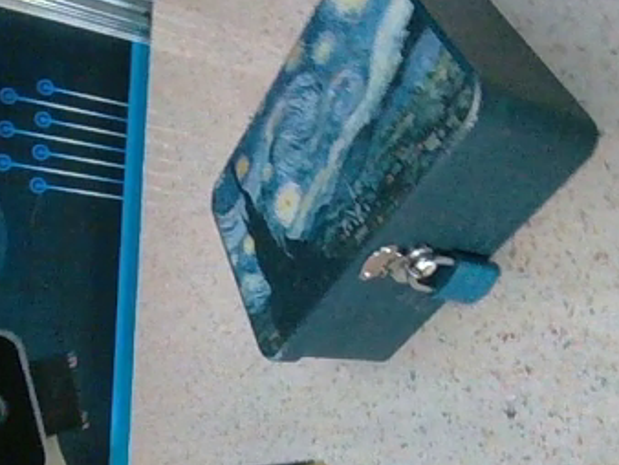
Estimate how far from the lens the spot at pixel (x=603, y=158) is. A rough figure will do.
The camera is 317 mm from the spot at pixel (x=603, y=158).
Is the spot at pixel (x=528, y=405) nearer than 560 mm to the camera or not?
yep
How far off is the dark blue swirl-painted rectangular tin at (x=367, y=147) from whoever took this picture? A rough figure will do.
About 323 mm.
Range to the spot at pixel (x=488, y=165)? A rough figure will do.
The spot at pixel (x=488, y=165) sits about 300 mm away.
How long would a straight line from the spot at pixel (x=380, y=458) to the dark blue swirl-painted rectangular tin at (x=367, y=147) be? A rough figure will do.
approx 177 mm
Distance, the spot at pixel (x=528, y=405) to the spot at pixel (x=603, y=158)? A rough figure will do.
Somewhere around 110 mm.
